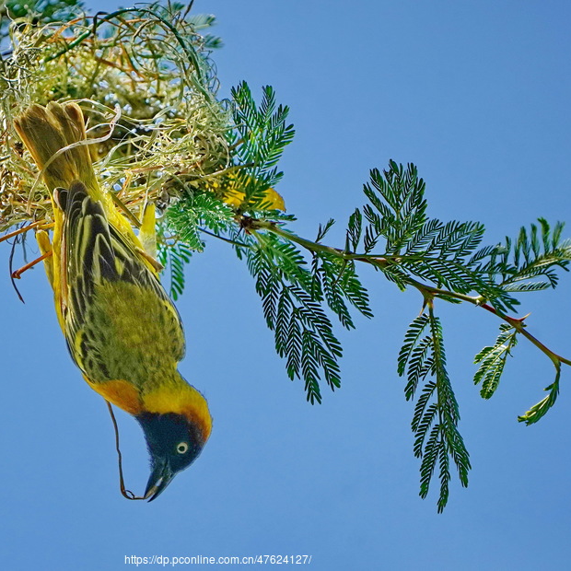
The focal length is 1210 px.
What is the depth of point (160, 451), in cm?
41.0
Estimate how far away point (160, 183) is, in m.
0.41
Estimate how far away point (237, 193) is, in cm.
41.1
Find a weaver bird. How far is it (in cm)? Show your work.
Pixel: (114, 298)
Opposite edges: (37, 105), (180, 470)
Apparent span = √((180 − 37)² + (470 − 105)²) = 392 px
Actual span ≈ 13.0 cm
Depth = focal length × actual span ÷ apparent span = 1210 × 13.0 ÷ 392 = 40.1 cm
